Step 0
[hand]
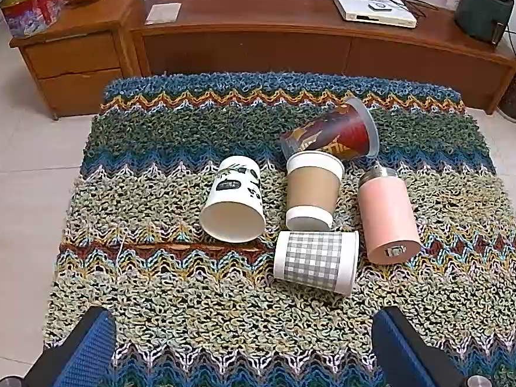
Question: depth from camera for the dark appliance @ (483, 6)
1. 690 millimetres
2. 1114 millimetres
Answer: 2. 1114 millimetres

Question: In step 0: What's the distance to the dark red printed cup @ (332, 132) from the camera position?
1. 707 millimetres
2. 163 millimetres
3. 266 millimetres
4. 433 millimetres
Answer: 4. 433 millimetres

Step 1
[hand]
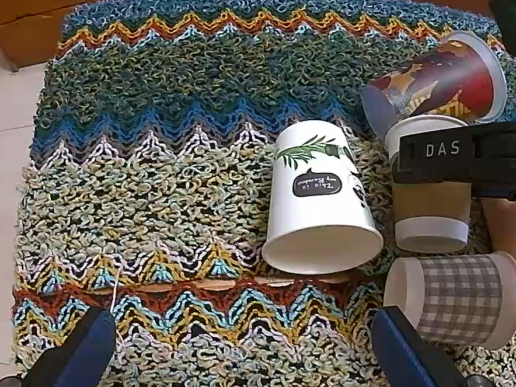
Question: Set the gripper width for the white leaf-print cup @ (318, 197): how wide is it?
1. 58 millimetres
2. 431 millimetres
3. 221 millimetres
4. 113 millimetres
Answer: 1. 58 millimetres

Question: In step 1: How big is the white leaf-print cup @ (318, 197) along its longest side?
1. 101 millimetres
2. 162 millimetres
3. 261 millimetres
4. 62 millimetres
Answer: 1. 101 millimetres

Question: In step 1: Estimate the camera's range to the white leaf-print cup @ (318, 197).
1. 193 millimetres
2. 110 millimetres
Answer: 1. 193 millimetres

